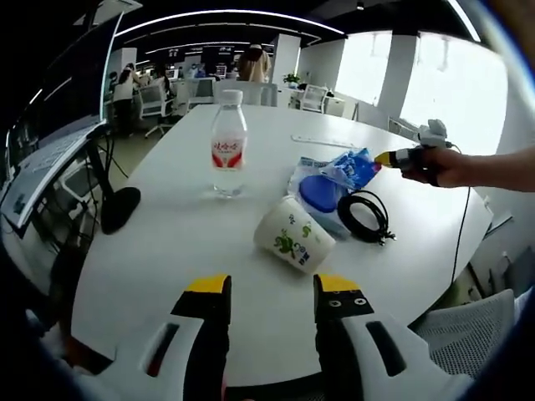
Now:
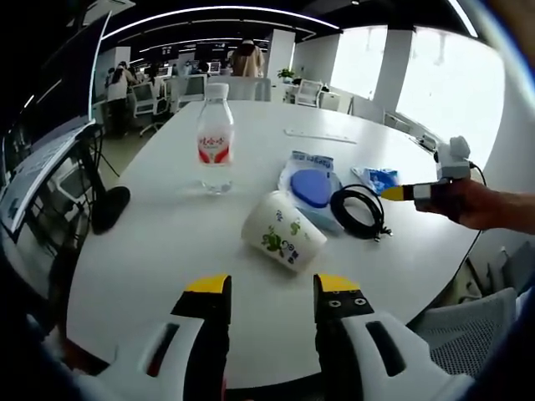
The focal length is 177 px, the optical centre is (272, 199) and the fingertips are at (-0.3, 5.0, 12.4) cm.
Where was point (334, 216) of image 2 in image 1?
[341, 220]
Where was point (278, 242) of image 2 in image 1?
[290, 244]
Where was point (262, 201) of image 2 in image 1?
[276, 205]
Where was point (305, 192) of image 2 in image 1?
[313, 197]
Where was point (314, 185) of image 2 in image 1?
[322, 190]
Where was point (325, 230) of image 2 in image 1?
[334, 234]
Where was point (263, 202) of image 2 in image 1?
[277, 206]
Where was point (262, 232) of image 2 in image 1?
[274, 235]
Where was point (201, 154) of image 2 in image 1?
[215, 159]
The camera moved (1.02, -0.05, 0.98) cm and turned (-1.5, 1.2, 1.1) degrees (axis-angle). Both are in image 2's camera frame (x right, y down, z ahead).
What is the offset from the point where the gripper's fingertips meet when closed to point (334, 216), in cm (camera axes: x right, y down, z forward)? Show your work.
In image 1: (341, 220)
Lens distortion: small
Corrected for the turn = (341, 220) rotated by (1.5, -1.2, -1.1) degrees = (337, 214)
Shift in x = 337 - 334 = 3 px, too small to triangulate
Depth by eye ≈ 27.1 cm
Right of the camera ≈ 9.8 cm
Down from the camera ≈ 2.7 cm
From the fingertips = (right, down, depth) - fingertips = (9.8, 2.7, 27.1) - (-0.3, 5.0, 12.4) = (10.1, -2.3, 14.7) cm
Would closing now pinch that exact spot? no
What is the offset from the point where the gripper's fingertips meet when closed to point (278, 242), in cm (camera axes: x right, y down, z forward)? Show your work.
In image 1: (290, 244)
Lens distortion: small
Corrected for the turn = (290, 244) rotated by (1.5, -1.2, -1.1) degrees = (287, 239)
Shift in x = 287 - 278 = 9 px, too small to triangulate
Depth by eye ≈ 17.8 cm
Right of the camera = (x - centre x) · depth / focal length = (278 - 272) · 17.8 / 177 = 0.6 cm
Down from the camera = (y - centre y) · depth / focal length = (242 - 199) · 17.8 / 177 = 4.3 cm
From the fingertips = (right, down, depth) - fingertips = (0.6, 4.3, 17.8) - (-0.3, 5.0, 12.4) = (0.9, -0.7, 5.4) cm
Would closing now pinch that exact spot? no
